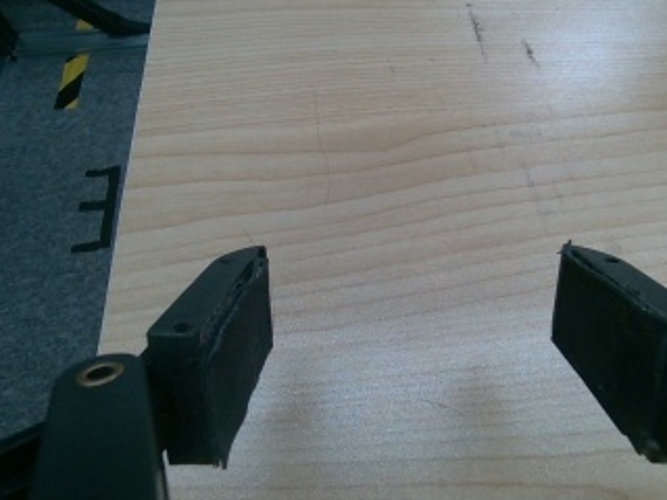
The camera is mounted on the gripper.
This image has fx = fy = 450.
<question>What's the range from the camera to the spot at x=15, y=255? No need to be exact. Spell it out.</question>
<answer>Eighty-one centimetres.</answer>
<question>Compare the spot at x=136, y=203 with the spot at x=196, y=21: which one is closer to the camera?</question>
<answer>The spot at x=136, y=203.</answer>
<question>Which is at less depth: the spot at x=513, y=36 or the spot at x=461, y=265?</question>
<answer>The spot at x=461, y=265.</answer>
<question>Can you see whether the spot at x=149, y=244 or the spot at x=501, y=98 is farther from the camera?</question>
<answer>The spot at x=501, y=98.</answer>
